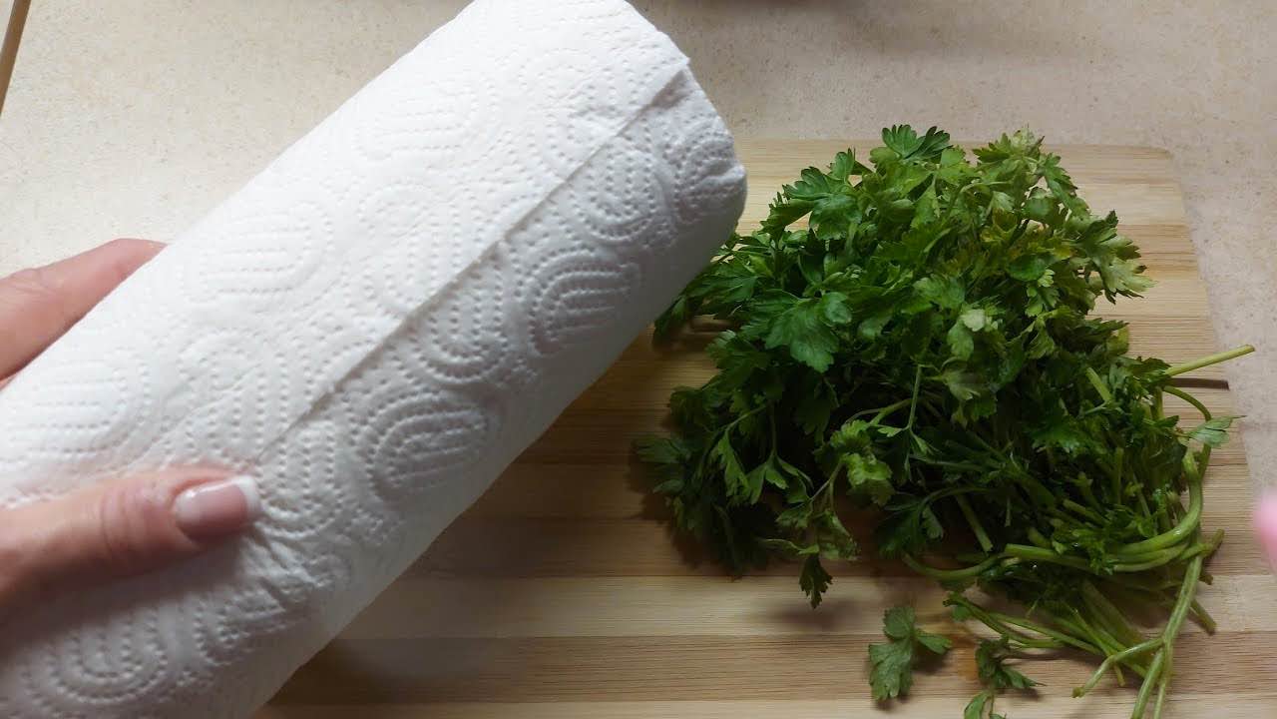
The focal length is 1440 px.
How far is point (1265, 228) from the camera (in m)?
0.57
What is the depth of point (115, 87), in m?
0.57
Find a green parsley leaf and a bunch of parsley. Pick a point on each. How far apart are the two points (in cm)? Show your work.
Green parsley leaf: at (899, 653), depth ≈ 46.7 cm
Bunch of parsley: at (945, 407), depth ≈ 47.0 cm
Offset across the image ≈ 8.1 cm
Depth offset = 47.0 - 46.7 = 0.3 cm
Total distance = √(offset across the image² + depth offset²) = √(8.1² + 0.3²) = 8.1 cm
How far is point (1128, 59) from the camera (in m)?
0.59
